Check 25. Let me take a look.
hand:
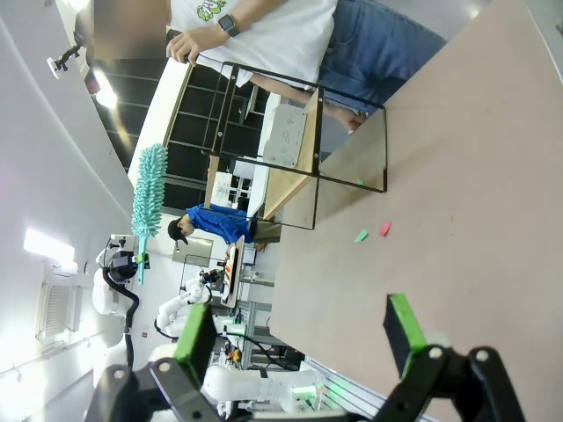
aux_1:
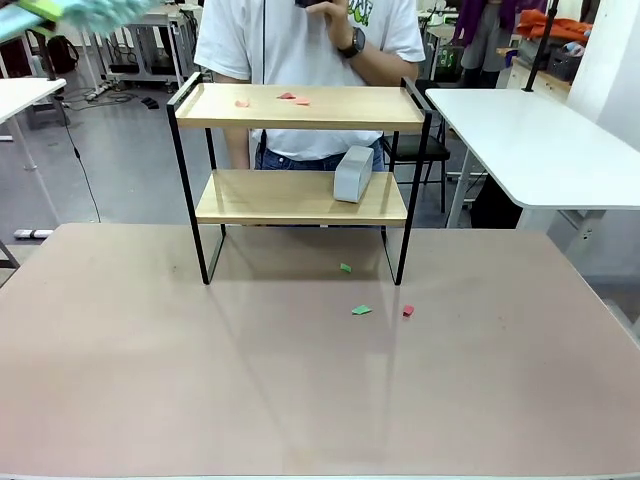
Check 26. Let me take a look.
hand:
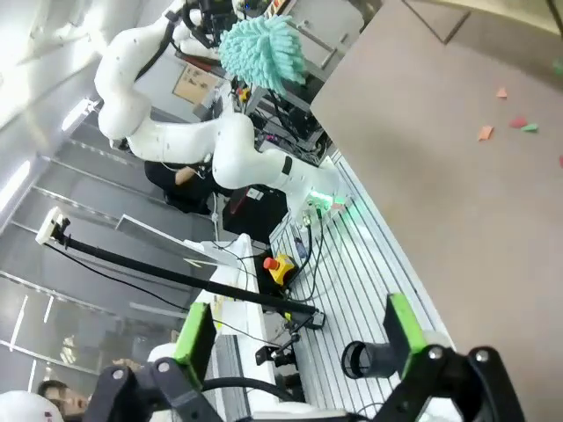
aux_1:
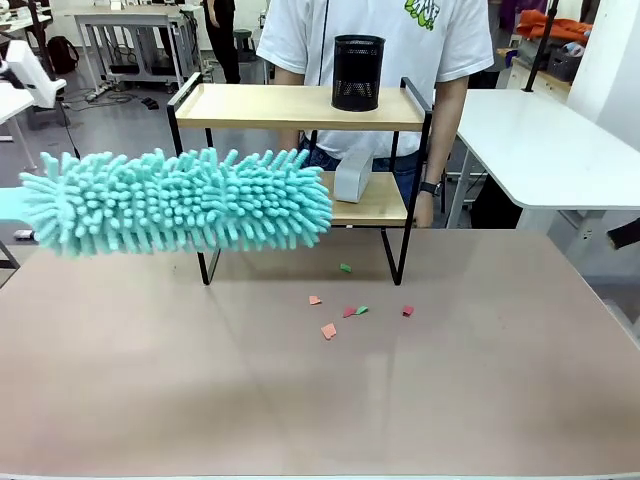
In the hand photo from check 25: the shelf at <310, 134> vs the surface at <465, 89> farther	The shelf at <310, 134>
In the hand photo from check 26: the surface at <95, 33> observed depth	284 cm
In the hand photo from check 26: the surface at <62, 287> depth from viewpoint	245 cm
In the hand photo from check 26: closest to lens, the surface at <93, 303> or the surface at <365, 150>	The surface at <365, 150>
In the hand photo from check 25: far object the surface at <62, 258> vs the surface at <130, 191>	The surface at <130, 191>
